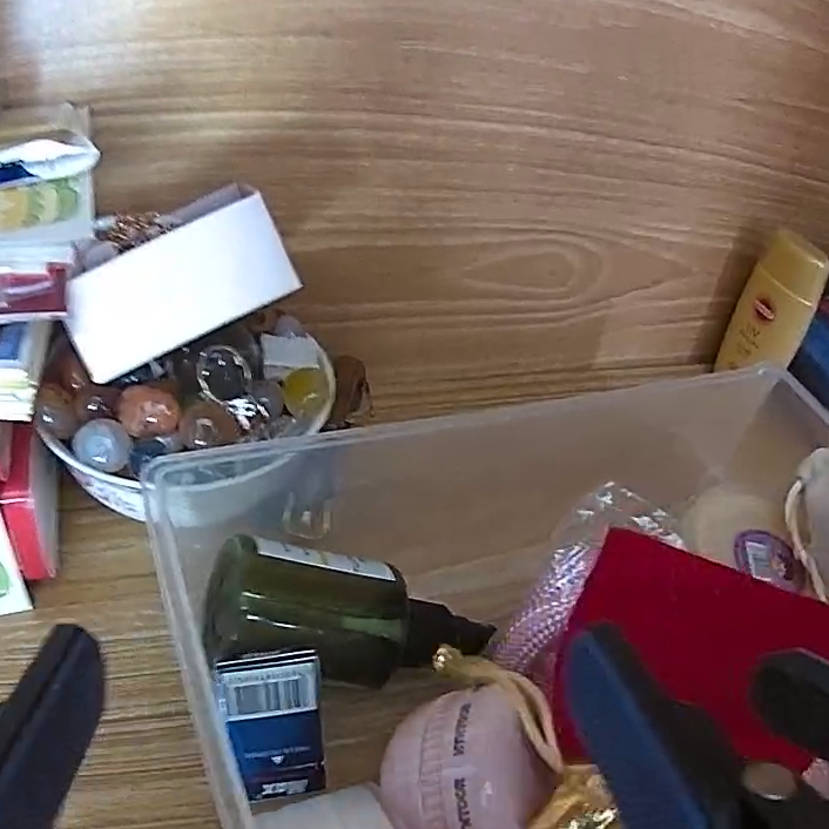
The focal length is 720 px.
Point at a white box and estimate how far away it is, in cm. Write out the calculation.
Location: (181, 280)
Edge pixels: (67, 332), (277, 232)
Size in pixels = sqrt((277 - 67)^2 + (332 - 232)^2) = 233 px
Physical size ≈ 7.0 cm
Depth = focal length * physical size / size in pixels = 720 * 7.0 / 233 = 21.6 cm
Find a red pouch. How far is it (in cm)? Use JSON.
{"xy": [703, 638], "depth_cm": 15.9}
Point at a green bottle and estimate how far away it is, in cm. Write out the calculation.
Location: (310, 608)
Edge pixels: (338, 682), (356, 557)
Size in pixels = sqrt((356 - 338)^2 + (682 - 557)^2) = 126 px
Physical size ≈ 3.6 cm
Depth = focal length * physical size / size in pixels = 720 * 3.6 / 126 = 20.6 cm
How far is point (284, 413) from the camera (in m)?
0.240
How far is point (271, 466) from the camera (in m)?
0.205
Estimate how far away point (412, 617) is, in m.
0.211
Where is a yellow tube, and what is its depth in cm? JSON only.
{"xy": [774, 297], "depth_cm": 33.2}
